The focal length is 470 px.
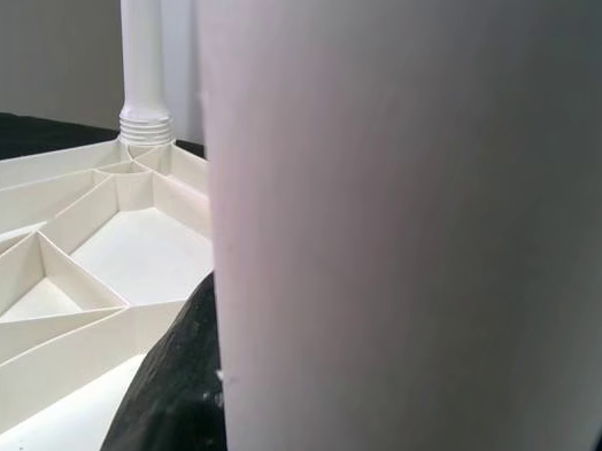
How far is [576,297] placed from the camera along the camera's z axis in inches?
2.18

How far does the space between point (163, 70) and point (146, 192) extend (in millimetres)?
161

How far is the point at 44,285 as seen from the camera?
314 mm

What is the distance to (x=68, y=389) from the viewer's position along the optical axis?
238mm

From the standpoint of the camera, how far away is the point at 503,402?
0.061m

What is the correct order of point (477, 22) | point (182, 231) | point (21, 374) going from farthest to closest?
point (182, 231)
point (21, 374)
point (477, 22)

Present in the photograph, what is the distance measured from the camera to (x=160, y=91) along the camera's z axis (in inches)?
19.47

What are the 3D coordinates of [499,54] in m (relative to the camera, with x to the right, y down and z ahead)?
(0.020, -0.017, 0.046)

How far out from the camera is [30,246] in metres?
0.325

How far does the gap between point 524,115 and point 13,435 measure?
24.7cm

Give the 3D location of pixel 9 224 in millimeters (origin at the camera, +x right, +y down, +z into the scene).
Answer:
(-221, -1, 358)

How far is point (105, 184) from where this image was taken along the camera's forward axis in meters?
0.385

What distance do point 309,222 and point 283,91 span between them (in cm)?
1.6

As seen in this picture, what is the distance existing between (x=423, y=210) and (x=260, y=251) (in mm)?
23

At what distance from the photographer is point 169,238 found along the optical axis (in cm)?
37.7

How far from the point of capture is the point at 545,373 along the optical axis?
0.060 metres

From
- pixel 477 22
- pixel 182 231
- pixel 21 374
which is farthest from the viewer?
pixel 182 231

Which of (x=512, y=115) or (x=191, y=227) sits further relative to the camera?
(x=191, y=227)

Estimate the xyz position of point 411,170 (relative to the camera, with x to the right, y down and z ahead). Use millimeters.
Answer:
(12, -6, 51)

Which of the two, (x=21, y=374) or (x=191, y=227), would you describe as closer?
(x=21, y=374)

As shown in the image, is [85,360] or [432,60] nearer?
[432,60]
